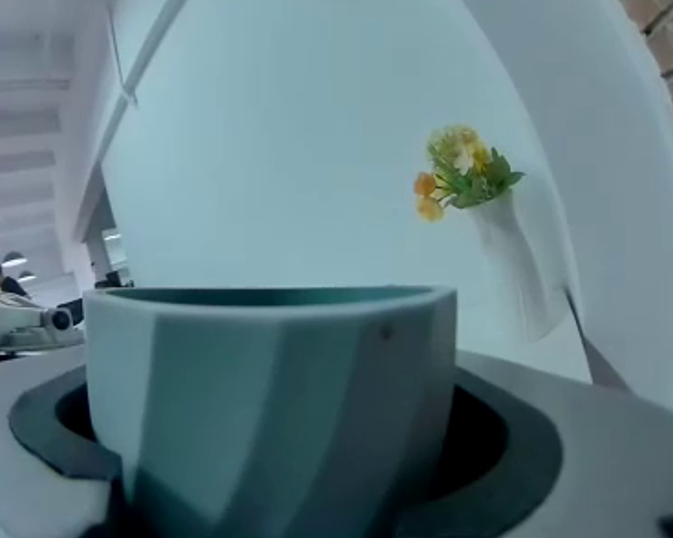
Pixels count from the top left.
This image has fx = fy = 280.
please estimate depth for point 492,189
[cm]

36.9 cm

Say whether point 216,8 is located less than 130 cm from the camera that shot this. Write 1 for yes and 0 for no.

1

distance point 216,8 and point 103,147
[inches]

59.5 in

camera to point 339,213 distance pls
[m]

0.695 m

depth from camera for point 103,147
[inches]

54.5 in

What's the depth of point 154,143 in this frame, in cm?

103.4 cm

